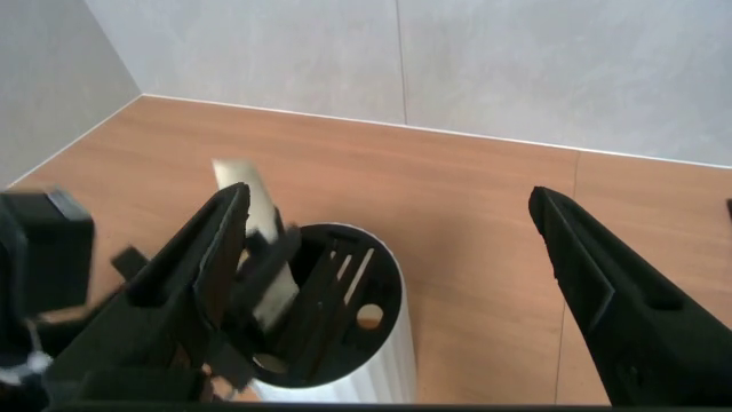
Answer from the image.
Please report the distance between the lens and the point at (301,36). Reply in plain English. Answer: Seen from the camera, the point at (301,36) lies at a depth of 745 mm.
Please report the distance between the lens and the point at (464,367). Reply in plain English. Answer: Seen from the camera, the point at (464,367) lies at a depth of 445 mm.
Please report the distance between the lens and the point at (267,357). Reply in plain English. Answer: Seen from the camera, the point at (267,357) lies at a depth of 270 mm.
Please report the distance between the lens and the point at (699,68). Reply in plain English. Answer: Seen from the camera, the point at (699,68) lies at a depth of 545 mm.
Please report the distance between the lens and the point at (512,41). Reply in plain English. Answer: Seen from the camera, the point at (512,41) lies at a depth of 610 mm.
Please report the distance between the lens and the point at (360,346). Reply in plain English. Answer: Seen from the camera, the point at (360,346) lies at a depth of 266 mm.
